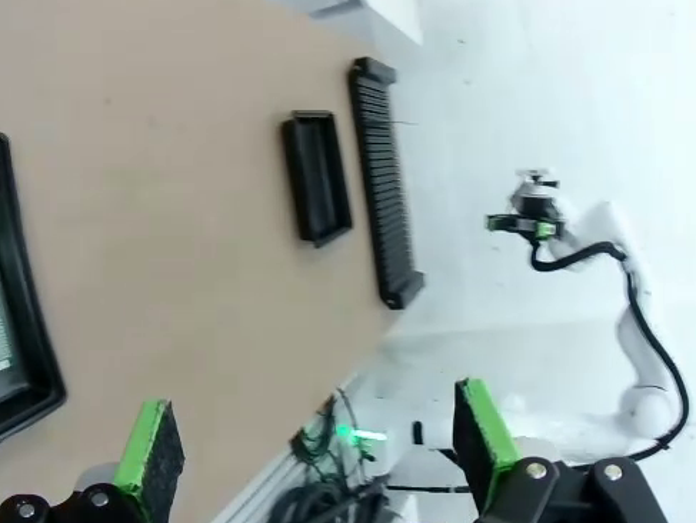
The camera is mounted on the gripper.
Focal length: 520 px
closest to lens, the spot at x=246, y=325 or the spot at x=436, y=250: The spot at x=246, y=325
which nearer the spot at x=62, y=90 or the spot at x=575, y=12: The spot at x=62, y=90
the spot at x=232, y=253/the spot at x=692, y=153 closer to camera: The spot at x=232, y=253
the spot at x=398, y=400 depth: 46.0 inches
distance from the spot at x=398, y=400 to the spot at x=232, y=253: 28.9 inches
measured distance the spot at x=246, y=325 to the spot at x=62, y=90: 12.9 inches
